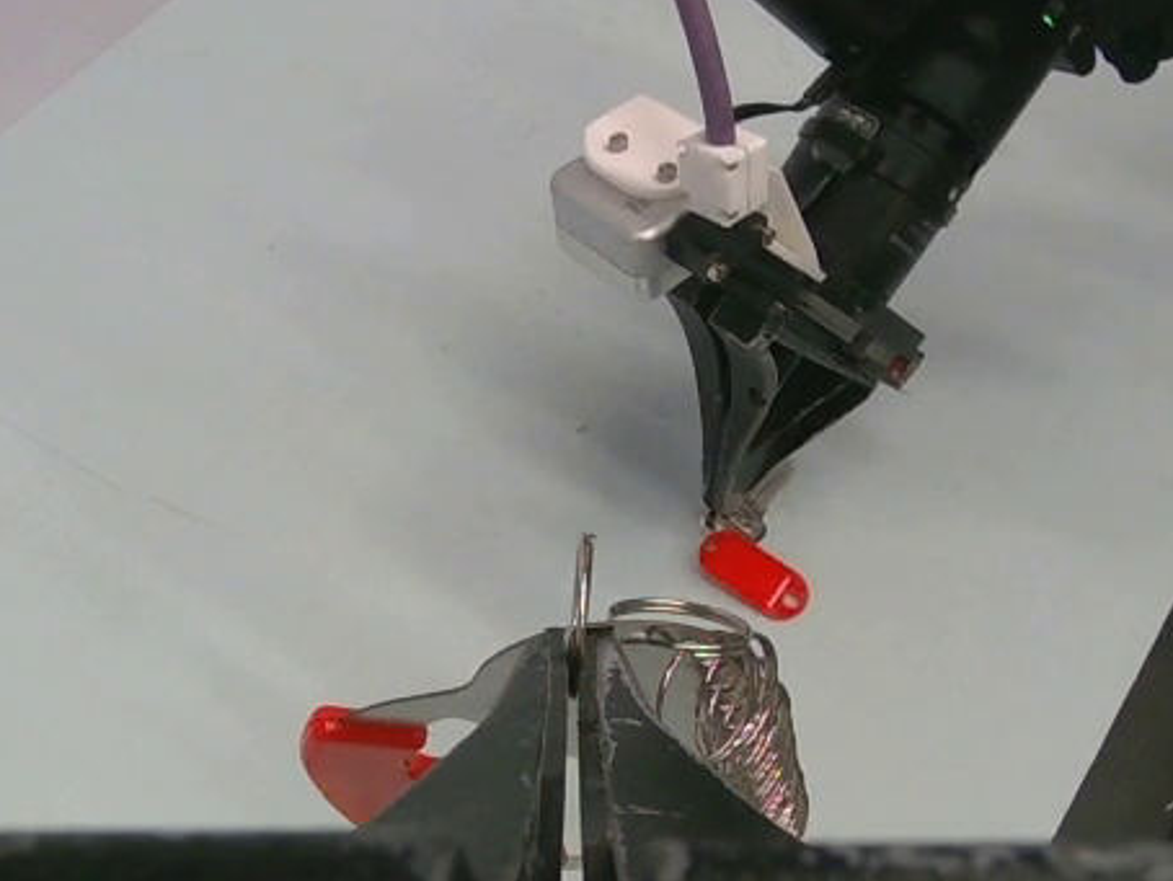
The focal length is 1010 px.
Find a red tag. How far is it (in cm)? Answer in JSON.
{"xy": [750, 572], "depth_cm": 40.9}
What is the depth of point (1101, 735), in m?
0.37
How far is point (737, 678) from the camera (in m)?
0.17
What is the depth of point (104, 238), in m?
0.56
